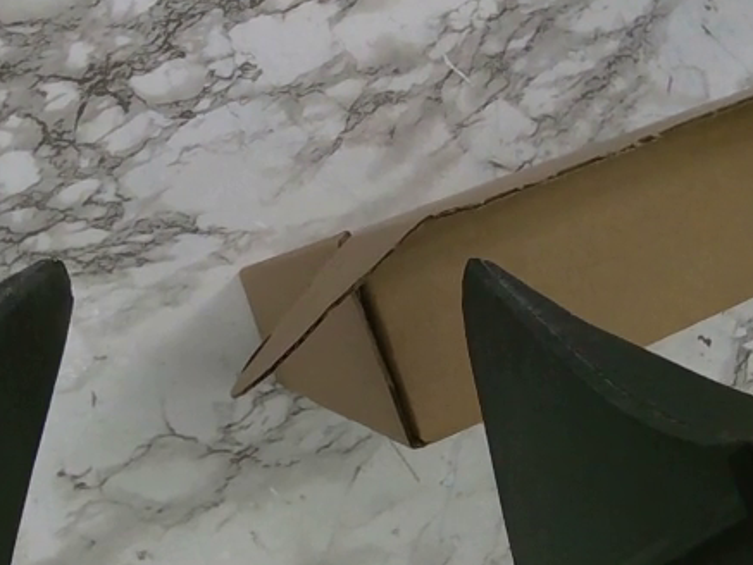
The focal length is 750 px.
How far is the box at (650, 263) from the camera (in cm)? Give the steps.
True size ≈ 6.1 cm
Edge pixels: (608, 141), (674, 331)
Size in the image = √((674 − 608)² + (331 − 141)²) = 201 px
Distance = focal length × true size / size in the image = 750 × 6.1 / 201 = 22.8 cm
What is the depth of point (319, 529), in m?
0.366
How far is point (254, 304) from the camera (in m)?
0.374
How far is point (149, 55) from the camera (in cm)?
39.3
